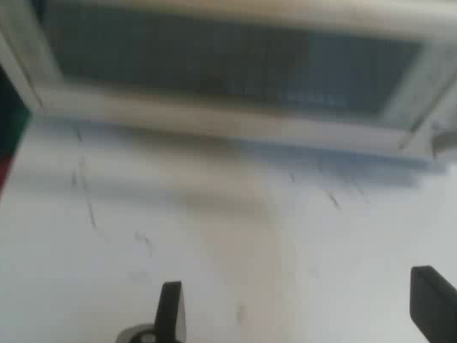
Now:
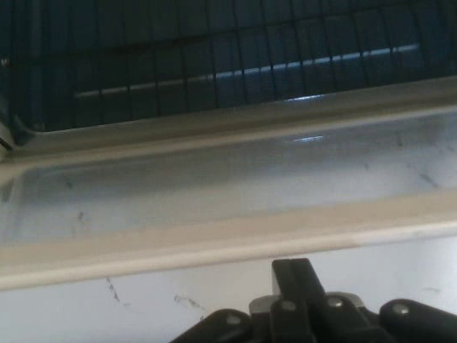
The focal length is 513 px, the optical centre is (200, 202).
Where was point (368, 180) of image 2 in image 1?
[288, 184]
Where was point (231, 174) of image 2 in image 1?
[194, 155]
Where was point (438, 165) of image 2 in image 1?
[338, 186]
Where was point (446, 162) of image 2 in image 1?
[343, 185]
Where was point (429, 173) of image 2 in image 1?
[330, 190]
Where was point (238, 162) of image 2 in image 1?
[201, 149]
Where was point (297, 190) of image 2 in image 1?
[237, 178]
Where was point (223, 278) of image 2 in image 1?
[168, 224]
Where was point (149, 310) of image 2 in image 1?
[111, 232]
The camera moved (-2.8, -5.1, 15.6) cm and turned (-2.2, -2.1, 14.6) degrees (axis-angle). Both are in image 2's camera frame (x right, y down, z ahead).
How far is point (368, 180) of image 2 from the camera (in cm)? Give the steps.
Match in image 1: (288, 184)
Lens distortion: small
Corrected for the turn = (288, 184) rotated by (2.2, 2.1, -14.6) degrees = (298, 140)
Shift in x = 298 - 368 = -70 px
Pixels from centre = 298 - 200 = 98 px
Depth = (focal length * move right - pixels from centre * move ahead) / shift = (513 * (-2.8) - 98 * 15.6) / (-70) = (-1436.4 - 1528.8) / (-70) = -2965.2 / (-70) = 42.4 cm
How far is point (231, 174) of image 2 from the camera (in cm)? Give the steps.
Match in image 1: (194, 155)
Lens distortion: small
Corrected for the turn = (194, 155) rotated by (2.2, 2.1, -14.6) degrees = (198, 136)
Shift in y = 136 - 174 = -38 px
Pixels from centre = 136 - 202 = -66 px
Depth = (focal length * move down - pixels from centre * move ahead) / shift = (513 * (-5.1) - (-66) * 15.6) / (-38) = (-2616.3 - (-1029.6)) / (-38) = -1586.7 / (-38) = 41.8 cm
